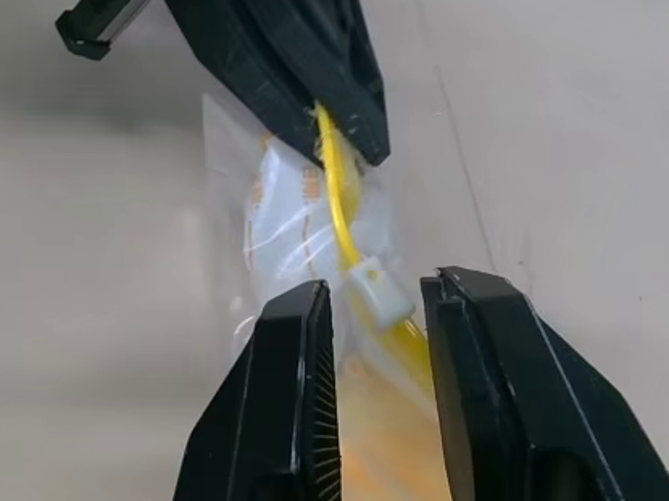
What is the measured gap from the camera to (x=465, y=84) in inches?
13.01

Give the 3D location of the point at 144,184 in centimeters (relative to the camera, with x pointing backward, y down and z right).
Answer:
(-22.3, -2.3, -6.6)

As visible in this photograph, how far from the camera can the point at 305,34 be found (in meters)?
0.121

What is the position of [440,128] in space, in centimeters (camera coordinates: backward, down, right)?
(-30.7, -5.9, 5.1)

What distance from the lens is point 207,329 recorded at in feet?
0.702

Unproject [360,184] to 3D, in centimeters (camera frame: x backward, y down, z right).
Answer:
(-13.5, -1.4, 0.5)

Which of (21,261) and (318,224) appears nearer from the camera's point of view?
(318,224)

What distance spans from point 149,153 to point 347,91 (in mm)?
122

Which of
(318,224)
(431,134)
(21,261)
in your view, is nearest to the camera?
(318,224)

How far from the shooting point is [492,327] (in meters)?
0.073

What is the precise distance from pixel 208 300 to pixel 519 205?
0.544 feet

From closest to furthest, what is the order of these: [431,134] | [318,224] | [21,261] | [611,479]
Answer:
1. [611,479]
2. [318,224]
3. [21,261]
4. [431,134]

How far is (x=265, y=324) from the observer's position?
0.262 ft

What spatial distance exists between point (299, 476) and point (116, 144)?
186 mm

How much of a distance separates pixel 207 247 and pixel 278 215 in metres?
0.098

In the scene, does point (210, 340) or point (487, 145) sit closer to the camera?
point (210, 340)

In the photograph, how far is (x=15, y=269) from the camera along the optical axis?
19.3 centimetres

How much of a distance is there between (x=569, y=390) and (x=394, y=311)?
4.7 cm

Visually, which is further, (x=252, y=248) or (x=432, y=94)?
(x=432, y=94)

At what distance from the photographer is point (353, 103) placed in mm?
129

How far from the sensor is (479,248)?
0.286 meters

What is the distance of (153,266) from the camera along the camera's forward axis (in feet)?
0.703
